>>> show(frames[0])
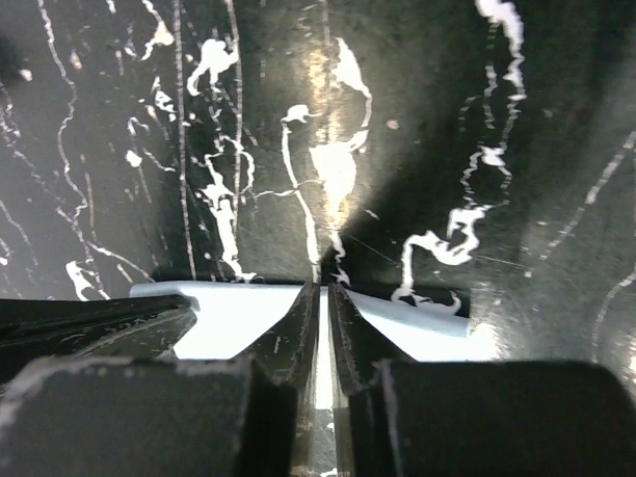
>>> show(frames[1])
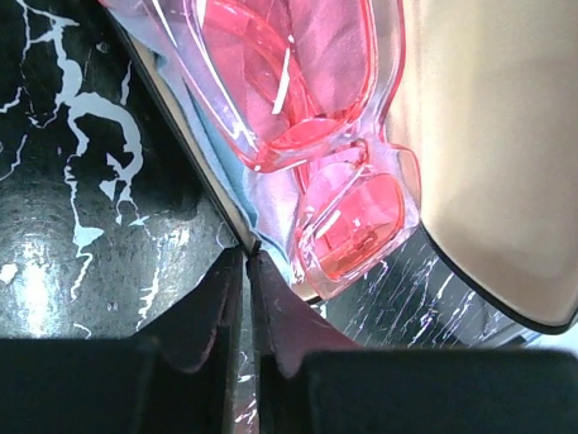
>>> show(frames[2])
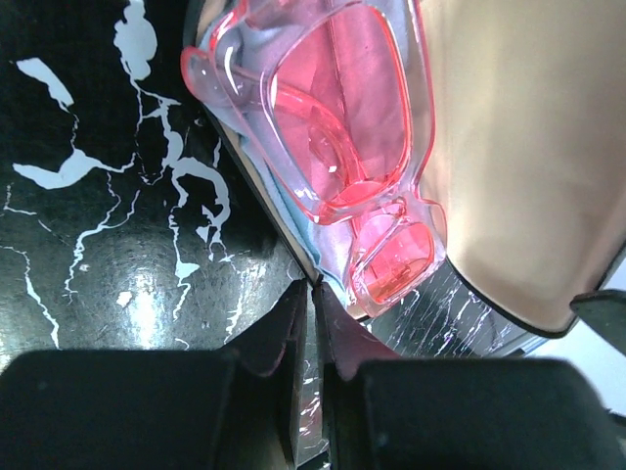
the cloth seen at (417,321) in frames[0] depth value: 143 mm.
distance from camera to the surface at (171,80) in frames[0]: 131 mm.
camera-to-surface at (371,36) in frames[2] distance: 98 mm.
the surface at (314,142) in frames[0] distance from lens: 125 mm.
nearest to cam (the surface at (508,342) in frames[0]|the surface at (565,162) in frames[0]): The surface at (565,162) in frames[0].
